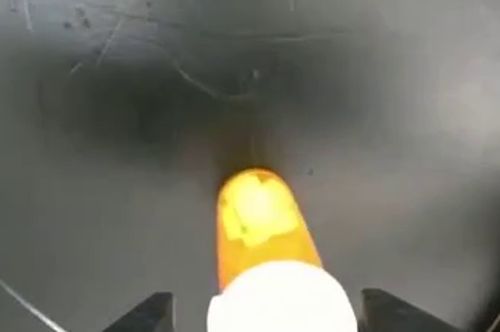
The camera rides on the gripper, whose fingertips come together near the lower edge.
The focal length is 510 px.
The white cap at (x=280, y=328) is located 22 mm from the end effector's fingertips.
